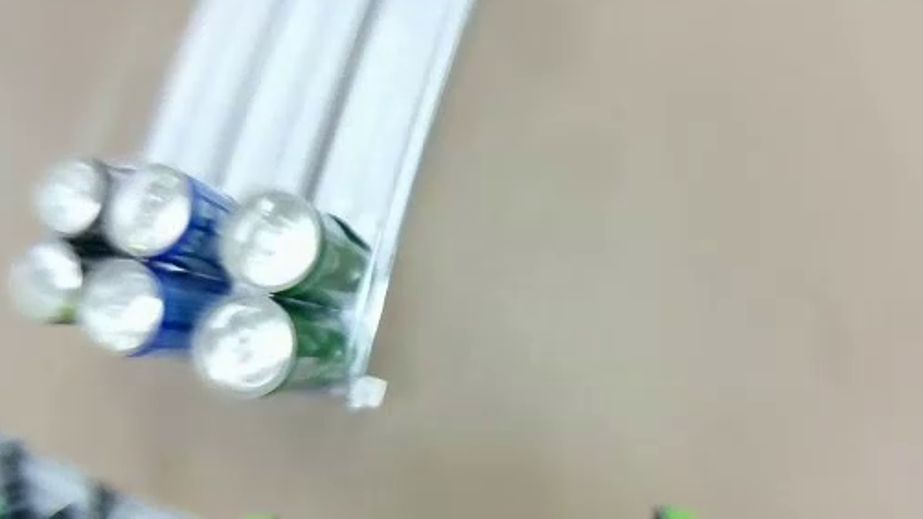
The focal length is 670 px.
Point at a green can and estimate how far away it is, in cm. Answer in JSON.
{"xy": [284, 247], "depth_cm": 31.2}
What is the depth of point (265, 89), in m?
0.460
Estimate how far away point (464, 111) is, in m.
0.456
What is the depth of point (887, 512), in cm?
42.6
